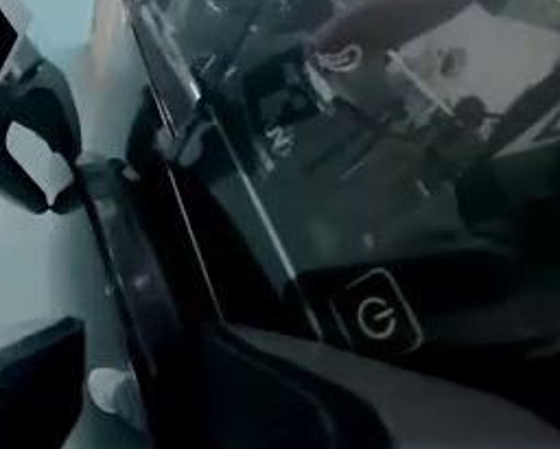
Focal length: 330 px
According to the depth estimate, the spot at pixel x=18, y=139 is 0.792 m from the camera.
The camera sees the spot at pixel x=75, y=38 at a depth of 1.172 m.
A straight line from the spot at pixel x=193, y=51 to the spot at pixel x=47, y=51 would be 1.449 m long.
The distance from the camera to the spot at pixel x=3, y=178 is 0.168 m.
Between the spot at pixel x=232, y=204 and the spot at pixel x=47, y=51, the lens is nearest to the spot at pixel x=232, y=204.
